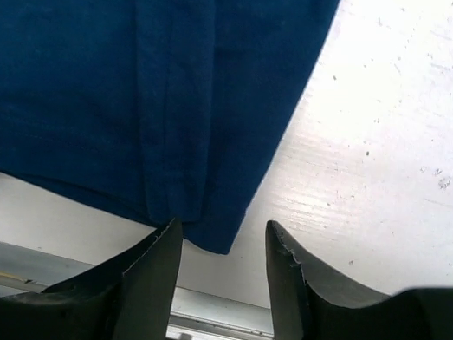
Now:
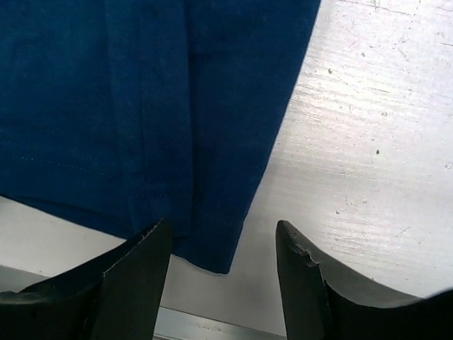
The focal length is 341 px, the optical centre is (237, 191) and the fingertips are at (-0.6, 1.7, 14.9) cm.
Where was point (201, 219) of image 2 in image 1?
[211, 205]
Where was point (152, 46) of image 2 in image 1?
[181, 41]
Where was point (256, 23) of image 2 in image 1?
[275, 26]
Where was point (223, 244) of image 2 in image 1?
[227, 227]
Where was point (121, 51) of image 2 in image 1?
[151, 43]
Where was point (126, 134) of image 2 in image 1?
[149, 124]
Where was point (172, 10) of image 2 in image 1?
[206, 10]
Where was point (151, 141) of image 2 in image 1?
[172, 132]
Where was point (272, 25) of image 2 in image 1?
[290, 30]
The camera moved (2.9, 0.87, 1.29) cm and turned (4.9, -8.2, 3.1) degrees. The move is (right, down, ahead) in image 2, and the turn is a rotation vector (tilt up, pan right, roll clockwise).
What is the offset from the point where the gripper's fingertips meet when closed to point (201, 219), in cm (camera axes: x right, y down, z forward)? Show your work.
Match in image 1: (211, 205)
Lens distortion: small
Without the rotation = (211, 205) rotated by (-4.9, 8.2, -3.1) degrees = (261, 234)
Disparity in x = 261 - 201 = 60 px
Pixels from centre = 261 - 237 = 24 px
Depth = (focal length * move right - pixels from centre * move ahead) / disparity = (341 * 2.9 - 24 * 1.29) / 60 = (988.9 - 30.96) / 60 = 957.94 / 60 = 16.0 cm
Right of the camera = (x - centre x) * depth / focal length = (201 - 237) * 16.0 / 341 = -1.7 cm
Down from the camera = (y - centre y) * depth / focal length = (219 - 191) * 16.0 / 341 = 1.3 cm
Offset = (right, down, depth) - fingertips = (-1.7, 1.3, 16.0) - (-0.6, 1.7, 14.9) = (-1.1, -0.4, 1.1) cm
Would the fingertips close on that exact spot? maybe
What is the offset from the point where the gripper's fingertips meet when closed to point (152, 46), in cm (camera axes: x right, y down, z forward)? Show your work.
Match in image 1: (181, 41)
Lens distortion: small
Without the rotation = (181, 41) rotated by (-4.9, 8.2, -3.1) degrees = (224, 78)
Disparity in x = 224 - 152 = 72 px
Pixels from centre = 224 - 237 = -13 px
Depth = (focal length * move right - pixels from centre * move ahead) / disparity = (341 * 2.9 - (-13) * 1.29) / 72 = (988.9 - (-16.77)) / 72 = 1005.67 / 72 = 14.0 cm
Right of the camera = (x - centre x) * depth / focal length = (152 - 237) * 14.0 / 341 = -3.5 cm
Down from the camera = (y - centre y) * depth / focal length = (46 - 191) * 14.0 / 341 = -6.0 cm
Offset = (right, down, depth) - fingertips = (-3.5, -6.0, 14.0) - (-0.6, 1.7, 14.9) = (-2.9, -7.7, -0.9) cm
Would the fingertips close on that exact spot? no
